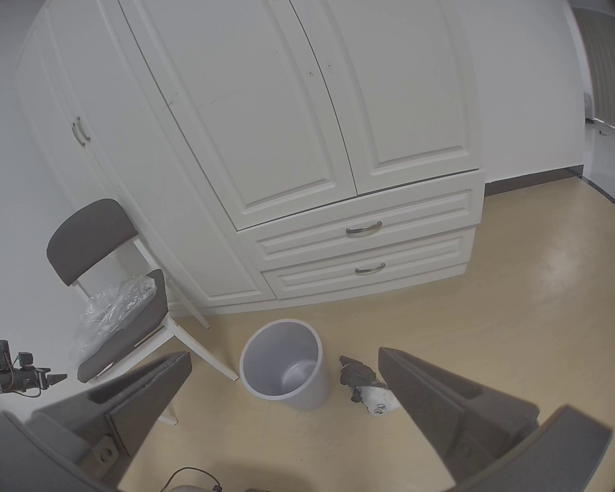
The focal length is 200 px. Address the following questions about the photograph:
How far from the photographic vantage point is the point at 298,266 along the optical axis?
2.425 feet

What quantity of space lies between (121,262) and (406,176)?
4.204 feet

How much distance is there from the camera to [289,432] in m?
0.483

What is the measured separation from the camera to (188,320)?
3.348 ft

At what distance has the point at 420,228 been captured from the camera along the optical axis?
1.966 feet

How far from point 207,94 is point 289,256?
544 mm

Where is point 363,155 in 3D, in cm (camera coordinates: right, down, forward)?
(15.0, -23.3, 50.5)

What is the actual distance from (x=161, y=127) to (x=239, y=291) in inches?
27.00

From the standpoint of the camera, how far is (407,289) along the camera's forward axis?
0.790 metres

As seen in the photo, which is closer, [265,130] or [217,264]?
[265,130]

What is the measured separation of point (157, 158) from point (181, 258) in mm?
415

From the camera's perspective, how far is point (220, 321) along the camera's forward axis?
0.950m

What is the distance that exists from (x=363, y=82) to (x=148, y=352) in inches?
35.30

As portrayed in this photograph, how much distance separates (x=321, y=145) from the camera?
49.3 centimetres

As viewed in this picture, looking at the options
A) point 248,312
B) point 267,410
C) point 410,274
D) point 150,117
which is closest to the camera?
point 150,117

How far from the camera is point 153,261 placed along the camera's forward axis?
27.03 inches

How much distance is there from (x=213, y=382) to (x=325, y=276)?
0.635 meters

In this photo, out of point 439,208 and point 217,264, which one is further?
point 217,264

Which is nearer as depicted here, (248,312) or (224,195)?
(224,195)

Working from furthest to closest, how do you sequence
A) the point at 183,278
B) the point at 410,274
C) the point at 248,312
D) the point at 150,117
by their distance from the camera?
the point at 248,312, the point at 183,278, the point at 410,274, the point at 150,117

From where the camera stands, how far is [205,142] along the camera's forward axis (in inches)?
18.93

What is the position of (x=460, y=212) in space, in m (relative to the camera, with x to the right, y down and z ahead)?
(0.479, -0.104, 0.564)

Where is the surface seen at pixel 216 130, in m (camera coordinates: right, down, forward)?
(-0.233, -0.310, 0.463)
